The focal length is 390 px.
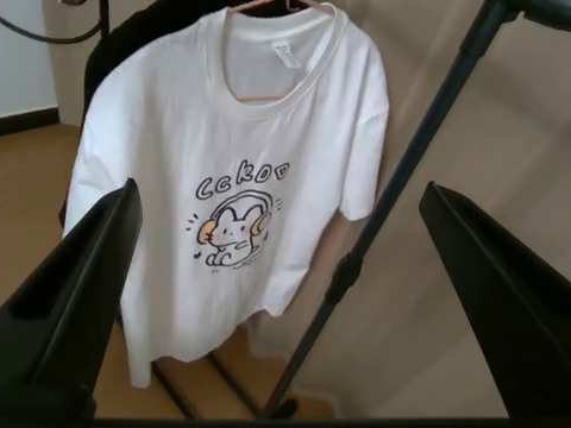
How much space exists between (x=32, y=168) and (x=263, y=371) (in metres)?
1.31

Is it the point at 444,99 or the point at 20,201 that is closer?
the point at 444,99

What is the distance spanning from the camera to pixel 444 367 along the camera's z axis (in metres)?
0.84

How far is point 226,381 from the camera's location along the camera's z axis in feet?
3.84

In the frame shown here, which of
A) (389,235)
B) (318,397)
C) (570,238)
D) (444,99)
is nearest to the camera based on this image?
(444,99)

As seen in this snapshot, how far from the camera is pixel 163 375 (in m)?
1.12

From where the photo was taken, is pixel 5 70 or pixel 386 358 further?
pixel 5 70

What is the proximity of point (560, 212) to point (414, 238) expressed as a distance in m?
0.25

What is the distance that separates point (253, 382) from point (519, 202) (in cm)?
92.0

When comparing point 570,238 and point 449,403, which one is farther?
point 449,403

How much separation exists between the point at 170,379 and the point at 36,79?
145.7cm

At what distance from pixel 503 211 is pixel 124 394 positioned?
3.524 ft

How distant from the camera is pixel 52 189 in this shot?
152.3 cm

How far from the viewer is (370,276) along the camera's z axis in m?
0.89

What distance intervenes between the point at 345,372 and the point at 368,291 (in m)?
0.32

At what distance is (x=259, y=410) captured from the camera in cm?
111.6

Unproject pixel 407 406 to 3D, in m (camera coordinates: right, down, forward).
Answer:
(0.297, 0.470, 0.948)

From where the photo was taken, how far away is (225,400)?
3.718ft

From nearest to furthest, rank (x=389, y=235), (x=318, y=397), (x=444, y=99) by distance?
(x=444, y=99)
(x=389, y=235)
(x=318, y=397)

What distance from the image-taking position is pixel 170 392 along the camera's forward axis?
1.10 meters

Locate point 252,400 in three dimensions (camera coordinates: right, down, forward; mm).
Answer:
(-98, 565, 1143)

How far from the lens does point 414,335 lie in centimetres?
86.4

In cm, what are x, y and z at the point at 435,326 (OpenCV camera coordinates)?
(31.2, 23.4, 81.3)
